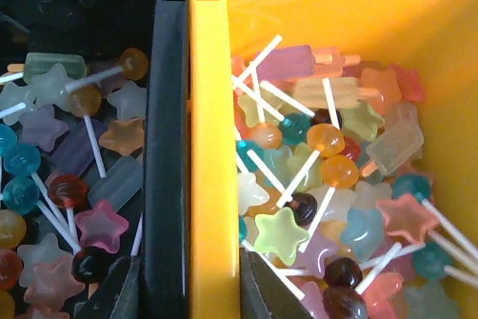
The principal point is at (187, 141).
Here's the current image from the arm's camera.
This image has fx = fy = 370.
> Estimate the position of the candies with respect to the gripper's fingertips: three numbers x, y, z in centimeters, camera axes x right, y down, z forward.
(5.6, -1.9, 5.5)
